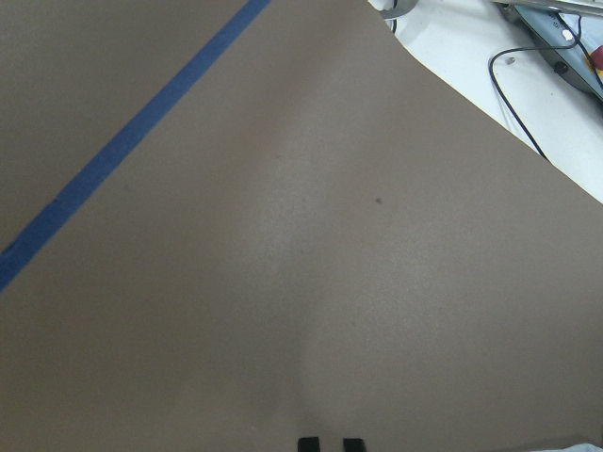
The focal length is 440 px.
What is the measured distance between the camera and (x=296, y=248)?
0.217 meters

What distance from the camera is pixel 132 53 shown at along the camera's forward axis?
22.0 cm

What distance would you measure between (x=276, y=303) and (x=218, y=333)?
0.099 ft

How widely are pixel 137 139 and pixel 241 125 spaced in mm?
53

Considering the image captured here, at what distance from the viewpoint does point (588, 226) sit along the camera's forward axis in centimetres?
30.8

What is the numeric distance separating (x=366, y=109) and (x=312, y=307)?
0.424 feet

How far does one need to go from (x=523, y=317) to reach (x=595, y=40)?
1.613 ft

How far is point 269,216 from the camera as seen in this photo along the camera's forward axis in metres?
0.217

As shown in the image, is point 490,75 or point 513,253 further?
point 490,75

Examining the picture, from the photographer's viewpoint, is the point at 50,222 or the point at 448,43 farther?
the point at 448,43

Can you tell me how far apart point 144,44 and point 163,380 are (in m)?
0.165

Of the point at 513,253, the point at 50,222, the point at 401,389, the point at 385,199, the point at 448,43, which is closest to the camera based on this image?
the point at 50,222

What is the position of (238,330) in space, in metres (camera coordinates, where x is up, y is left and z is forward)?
(-0.045, 0.028, 0.192)

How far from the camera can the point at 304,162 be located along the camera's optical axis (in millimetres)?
236

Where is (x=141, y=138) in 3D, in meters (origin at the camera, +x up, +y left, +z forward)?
(0.042, 0.075, 0.206)

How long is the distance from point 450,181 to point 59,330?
0.734 ft

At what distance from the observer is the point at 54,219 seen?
0.180m

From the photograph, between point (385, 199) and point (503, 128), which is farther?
point (503, 128)

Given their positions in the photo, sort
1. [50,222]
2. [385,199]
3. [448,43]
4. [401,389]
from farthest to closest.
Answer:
[448,43]
[385,199]
[401,389]
[50,222]

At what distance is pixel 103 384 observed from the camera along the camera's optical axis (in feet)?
0.545

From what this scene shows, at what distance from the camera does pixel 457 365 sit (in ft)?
0.747

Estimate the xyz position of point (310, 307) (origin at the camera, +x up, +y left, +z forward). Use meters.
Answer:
(-0.038, -0.004, 0.208)

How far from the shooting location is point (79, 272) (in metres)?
0.176
